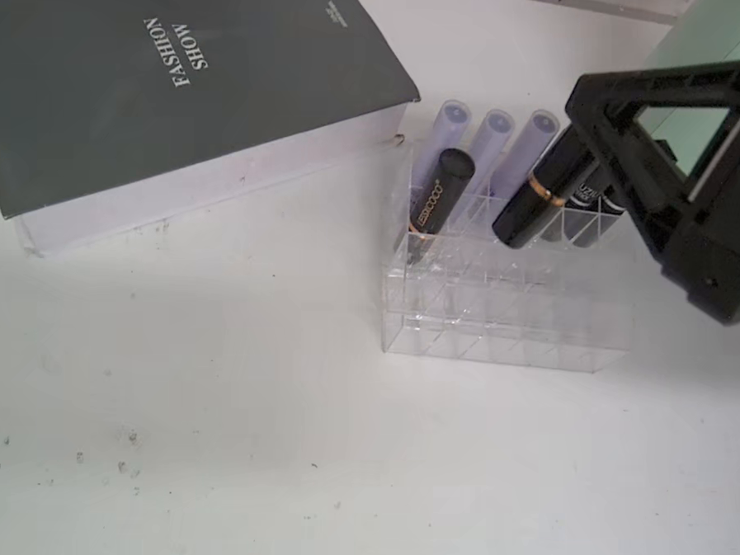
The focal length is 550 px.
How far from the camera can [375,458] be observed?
31.3 centimetres

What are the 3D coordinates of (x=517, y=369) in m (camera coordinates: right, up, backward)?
(0.092, -0.056, -0.365)

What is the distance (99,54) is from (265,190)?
0.128 meters

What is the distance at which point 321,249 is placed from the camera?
14.42 inches

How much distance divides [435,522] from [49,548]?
0.199 m

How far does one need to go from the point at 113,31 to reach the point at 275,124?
0.120 m

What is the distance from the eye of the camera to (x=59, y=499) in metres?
0.258

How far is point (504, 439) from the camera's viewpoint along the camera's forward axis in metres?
0.340

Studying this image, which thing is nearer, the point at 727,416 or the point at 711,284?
the point at 711,284

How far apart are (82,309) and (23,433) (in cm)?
7.0

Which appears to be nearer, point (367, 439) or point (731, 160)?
point (731, 160)

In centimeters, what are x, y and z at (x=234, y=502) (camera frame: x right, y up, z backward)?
(-7.2, -11.1, -28.1)

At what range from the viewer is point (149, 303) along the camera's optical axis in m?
0.318

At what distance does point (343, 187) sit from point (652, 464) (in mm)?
260

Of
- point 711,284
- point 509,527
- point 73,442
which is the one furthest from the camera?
point 509,527

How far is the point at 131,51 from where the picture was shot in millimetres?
348

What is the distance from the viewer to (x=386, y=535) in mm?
295

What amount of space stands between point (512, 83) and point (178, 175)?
0.994 ft

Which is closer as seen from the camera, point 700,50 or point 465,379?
point 465,379

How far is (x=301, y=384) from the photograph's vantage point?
32.0 cm

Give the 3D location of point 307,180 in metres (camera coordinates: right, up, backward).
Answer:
(-0.046, 0.063, -0.390)

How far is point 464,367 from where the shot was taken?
35.6 cm

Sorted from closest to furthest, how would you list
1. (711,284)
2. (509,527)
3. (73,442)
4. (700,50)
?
(711,284)
(73,442)
(509,527)
(700,50)
